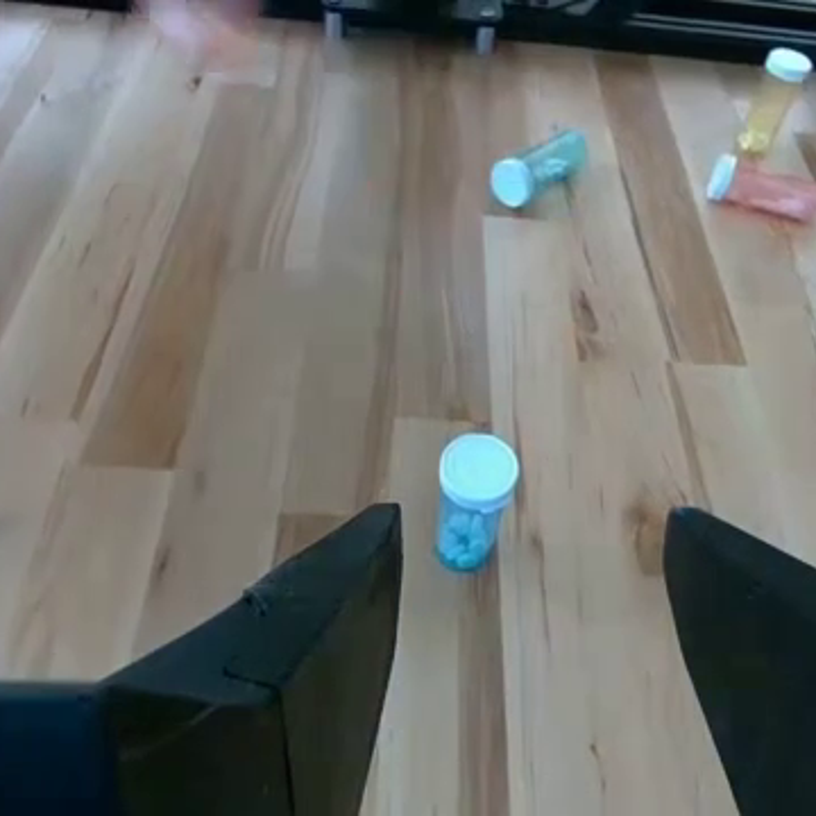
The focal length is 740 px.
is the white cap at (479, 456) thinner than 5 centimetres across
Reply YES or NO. YES
